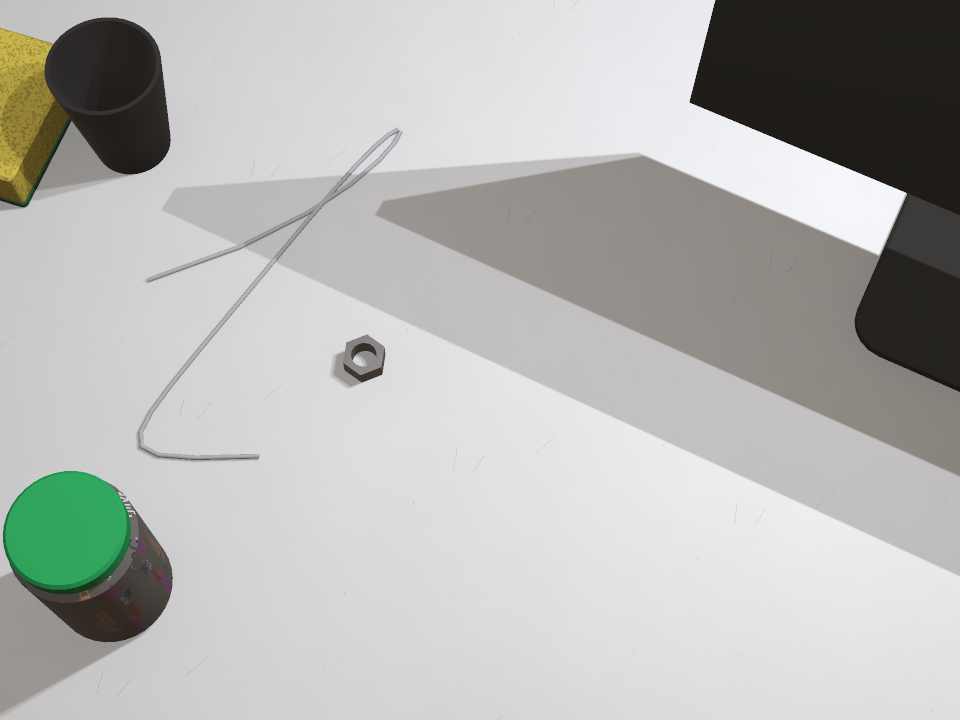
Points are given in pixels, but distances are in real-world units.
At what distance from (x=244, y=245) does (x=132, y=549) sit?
0.891 feet

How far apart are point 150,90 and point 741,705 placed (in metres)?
0.542

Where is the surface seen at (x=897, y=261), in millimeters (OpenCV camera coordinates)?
(286, -68, 1012)

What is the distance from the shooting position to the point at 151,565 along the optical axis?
2.839 ft

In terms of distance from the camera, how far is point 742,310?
1.008 metres

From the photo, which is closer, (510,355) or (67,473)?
(67,473)

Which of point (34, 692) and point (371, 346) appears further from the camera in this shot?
point (371, 346)

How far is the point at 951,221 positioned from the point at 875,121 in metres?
0.149

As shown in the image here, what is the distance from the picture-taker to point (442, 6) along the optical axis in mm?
1103

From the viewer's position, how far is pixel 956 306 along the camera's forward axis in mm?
1000

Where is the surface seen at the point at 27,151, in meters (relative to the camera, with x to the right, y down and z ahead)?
(-0.309, -0.142, 1.008)

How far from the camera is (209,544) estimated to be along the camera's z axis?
94.2 cm

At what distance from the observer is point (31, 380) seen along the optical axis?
984 mm

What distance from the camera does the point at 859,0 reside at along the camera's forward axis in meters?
0.826

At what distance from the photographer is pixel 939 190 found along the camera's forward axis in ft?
3.094

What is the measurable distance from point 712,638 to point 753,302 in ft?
0.771

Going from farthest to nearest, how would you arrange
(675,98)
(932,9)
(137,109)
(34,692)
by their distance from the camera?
(675,98) > (137,109) > (34,692) > (932,9)
